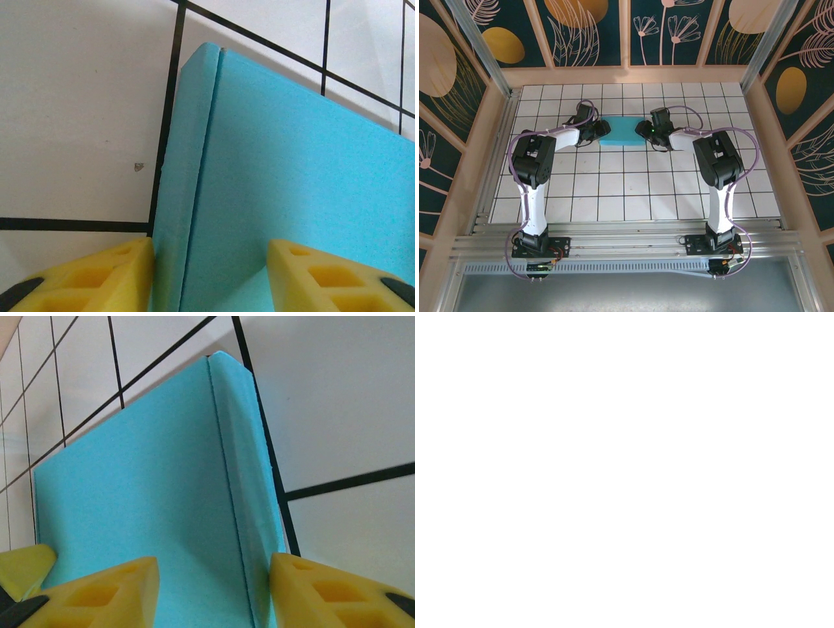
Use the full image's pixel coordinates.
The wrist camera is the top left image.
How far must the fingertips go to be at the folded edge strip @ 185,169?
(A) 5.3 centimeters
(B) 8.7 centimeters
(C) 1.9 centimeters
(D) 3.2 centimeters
D

